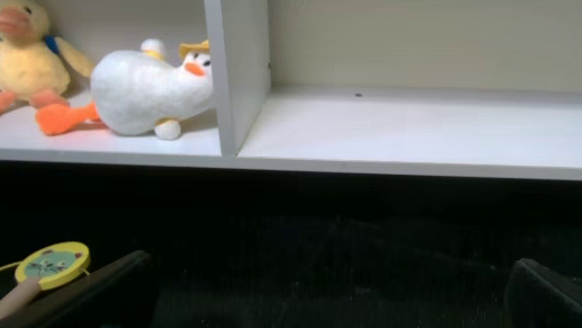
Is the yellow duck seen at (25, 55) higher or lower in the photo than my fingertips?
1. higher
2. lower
1. higher
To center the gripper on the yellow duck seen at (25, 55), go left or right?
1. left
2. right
1. left
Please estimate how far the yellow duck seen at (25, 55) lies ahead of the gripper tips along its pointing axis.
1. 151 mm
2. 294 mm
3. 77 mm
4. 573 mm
2. 294 mm
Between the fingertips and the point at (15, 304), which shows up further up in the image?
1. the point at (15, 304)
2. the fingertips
2. the fingertips
